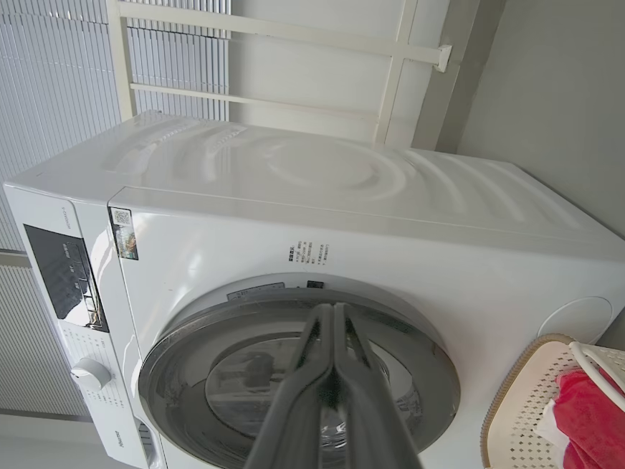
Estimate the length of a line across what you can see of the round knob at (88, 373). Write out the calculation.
Actual span ≈ 5.4 cm
Edges: (77, 362), (102, 386)
Apparent span = √((102 - 77)² + (386 - 362)²) = 35 px
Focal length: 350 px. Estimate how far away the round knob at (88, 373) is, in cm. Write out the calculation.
Distance from the camera = focal length · actual span / apparent span = 350 · 5.4 / 35 = 54.0 cm
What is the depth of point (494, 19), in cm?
94.4
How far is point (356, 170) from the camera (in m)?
0.585
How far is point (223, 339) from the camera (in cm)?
46.0
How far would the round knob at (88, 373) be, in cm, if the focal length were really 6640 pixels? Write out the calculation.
Distance from the camera = focal length · actual span / apparent span = 6640 · 5.4 / 35 = 1024.5 cm
